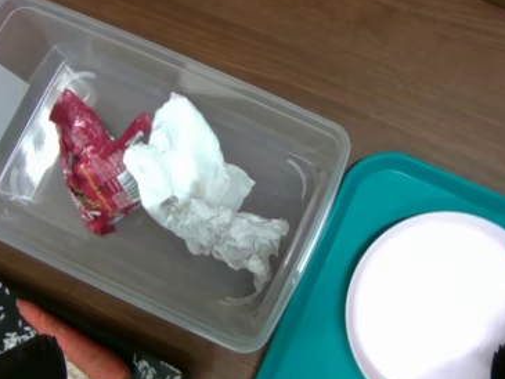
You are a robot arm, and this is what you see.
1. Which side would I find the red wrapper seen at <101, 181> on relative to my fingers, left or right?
left
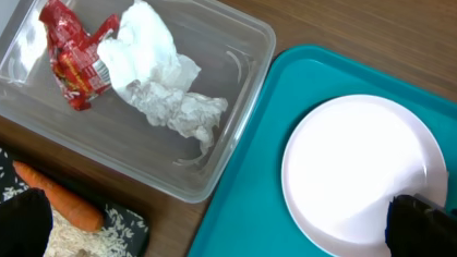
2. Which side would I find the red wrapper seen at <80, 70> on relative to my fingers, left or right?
left
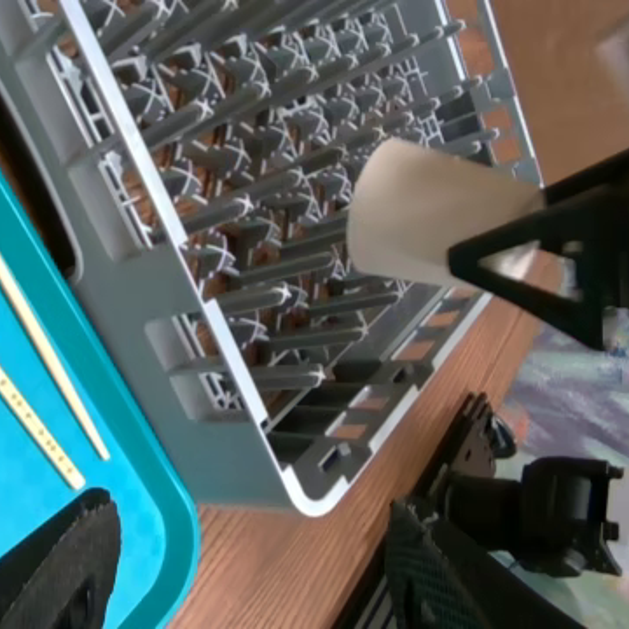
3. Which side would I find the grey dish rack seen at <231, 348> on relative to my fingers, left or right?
left
